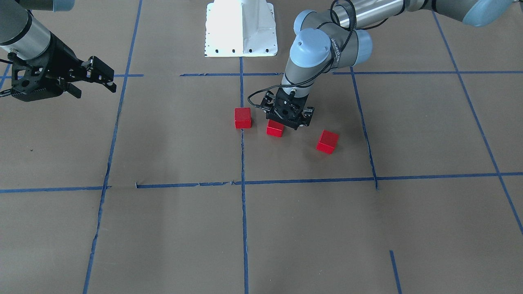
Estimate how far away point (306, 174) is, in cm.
85.2
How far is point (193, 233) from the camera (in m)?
0.77
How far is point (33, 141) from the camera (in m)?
0.86
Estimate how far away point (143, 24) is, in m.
1.07
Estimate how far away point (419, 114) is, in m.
0.96
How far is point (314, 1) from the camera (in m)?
1.16
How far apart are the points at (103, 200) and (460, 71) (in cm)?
129.5
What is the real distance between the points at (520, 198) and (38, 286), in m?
1.36
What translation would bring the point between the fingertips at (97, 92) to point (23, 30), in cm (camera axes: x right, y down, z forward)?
0.1, -5.9, -21.0
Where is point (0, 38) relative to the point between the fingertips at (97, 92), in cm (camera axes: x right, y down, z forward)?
-2.6, -4.1, -22.1
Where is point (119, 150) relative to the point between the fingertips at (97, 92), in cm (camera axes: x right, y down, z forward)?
-3.9, 14.0, 18.4
